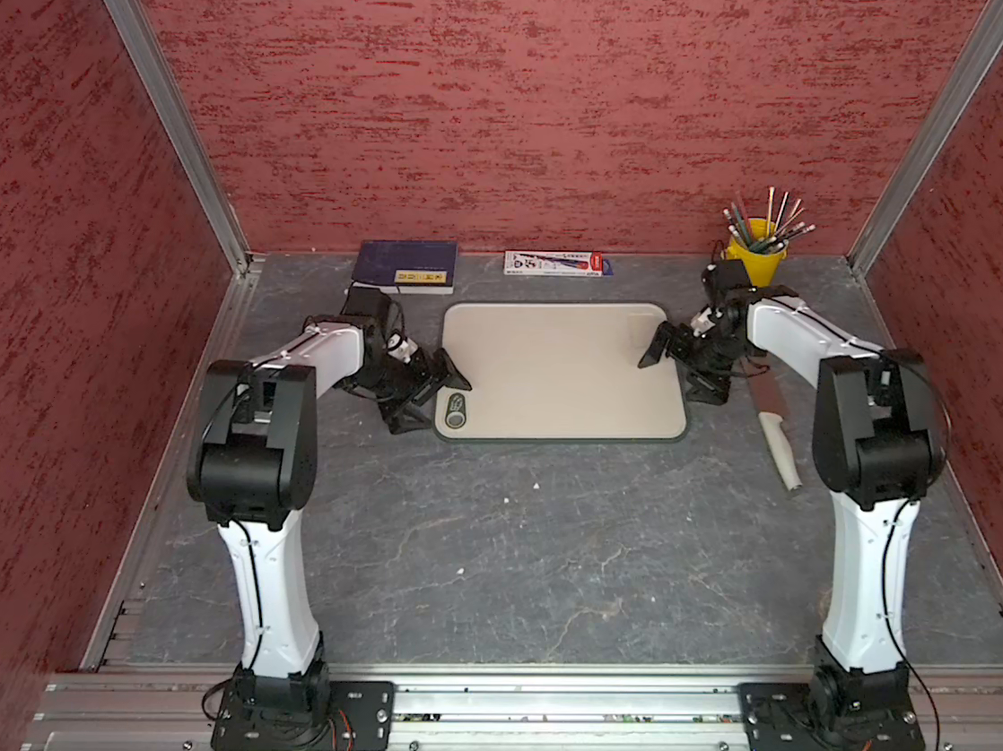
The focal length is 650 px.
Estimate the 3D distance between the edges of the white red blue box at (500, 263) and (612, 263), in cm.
21.1
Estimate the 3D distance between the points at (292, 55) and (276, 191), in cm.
27.7
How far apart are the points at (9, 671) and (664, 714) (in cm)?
74.1
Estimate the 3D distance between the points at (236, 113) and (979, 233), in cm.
115.0
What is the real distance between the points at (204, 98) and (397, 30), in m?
0.34
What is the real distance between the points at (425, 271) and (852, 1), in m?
0.78
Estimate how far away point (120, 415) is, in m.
0.91
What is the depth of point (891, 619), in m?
0.64
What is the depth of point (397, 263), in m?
1.21
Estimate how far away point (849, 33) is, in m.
0.93
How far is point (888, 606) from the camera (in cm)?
63.2
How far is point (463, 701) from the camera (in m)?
0.77
